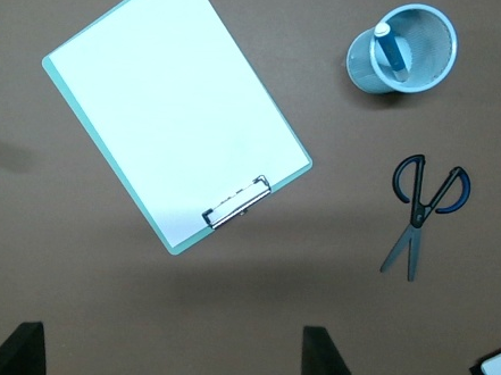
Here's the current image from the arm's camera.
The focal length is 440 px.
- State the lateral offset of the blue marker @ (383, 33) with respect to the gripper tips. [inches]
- 7.5 in right
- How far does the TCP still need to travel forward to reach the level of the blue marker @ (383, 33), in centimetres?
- ~28.9 cm
